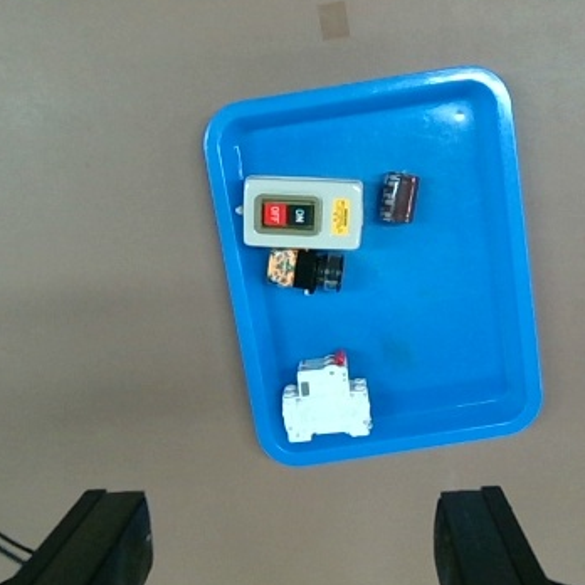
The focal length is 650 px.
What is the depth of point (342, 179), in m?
0.588
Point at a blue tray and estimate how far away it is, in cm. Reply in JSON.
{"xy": [432, 311], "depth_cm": 61.1}
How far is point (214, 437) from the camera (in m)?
0.634
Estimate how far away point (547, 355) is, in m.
0.620
